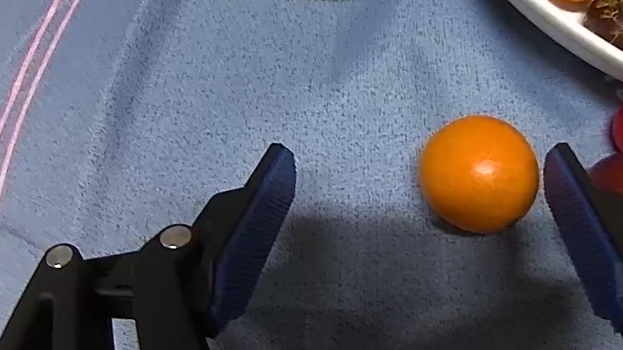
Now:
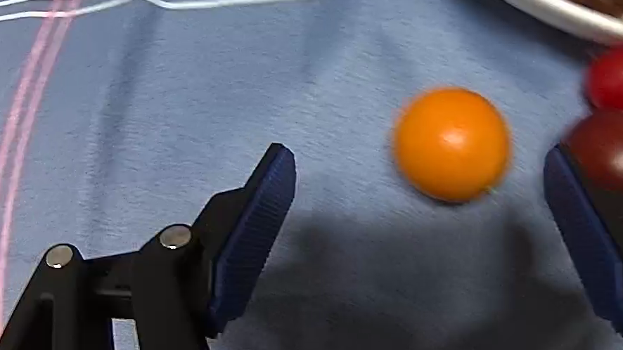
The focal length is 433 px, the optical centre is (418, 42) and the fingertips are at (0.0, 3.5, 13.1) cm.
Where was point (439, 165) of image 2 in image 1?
[466, 195]
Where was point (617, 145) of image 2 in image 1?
out of view
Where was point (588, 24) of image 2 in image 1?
[622, 66]
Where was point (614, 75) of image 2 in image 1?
out of view
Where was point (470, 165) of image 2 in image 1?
[497, 199]
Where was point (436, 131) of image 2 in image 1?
[465, 160]
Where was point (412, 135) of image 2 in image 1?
[439, 161]
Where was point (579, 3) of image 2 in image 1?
[615, 43]
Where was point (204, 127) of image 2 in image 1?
[218, 121]
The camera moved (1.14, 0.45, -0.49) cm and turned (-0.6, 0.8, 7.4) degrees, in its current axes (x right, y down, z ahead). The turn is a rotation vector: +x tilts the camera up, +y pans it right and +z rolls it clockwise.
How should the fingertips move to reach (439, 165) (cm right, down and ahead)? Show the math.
Match in image 1: (466, 195)
Lens distortion: small
Corrected for the turn = (466, 195) rotated by (0.6, -0.8, -7.4) degrees = (479, 183)
Disparity in x = 479 − 439 = 40 px
Pixels from centre = 479 − 418 = 61 px
Depth = (focal length × move right − pixels from centre × move ahead) / disparity = (433 × 1.14 − 61 × (-0.49)) / 40 = (493.62 − (-29.89)) / 40 = 523.51 / 40 = 13.1 cm
Right of the camera = (x − centre x) × depth / focal length = (439 − 418) × 13.1 / 433 = 0.6 cm
Down from the camera = (y − centre y) × depth / focal length = (165 − 42) × 13.1 / 433 = 3.7 cm
Offset = (right, down, depth) − fingertips = (0.6, 3.7, 13.1) − (0.0, 3.5, 13.1) = (0.6, 0.2, 0.0) cm
Would the fingertips close on that exact spot? yes
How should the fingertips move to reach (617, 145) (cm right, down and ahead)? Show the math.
Match in image 1: out of view, so can't triangulate
Depth ≈ 12.2 cm
Right of the camera ≈ 6.2 cm
Down from the camera ≈ 3.2 cm
Offset = (right, down, depth) − fingertips = (6.2, 3.2, 12.2) − (0.0, 3.5, 13.1) = (6.2, -0.3, -0.9) cm
Would the fingertips close on that exact spot? no
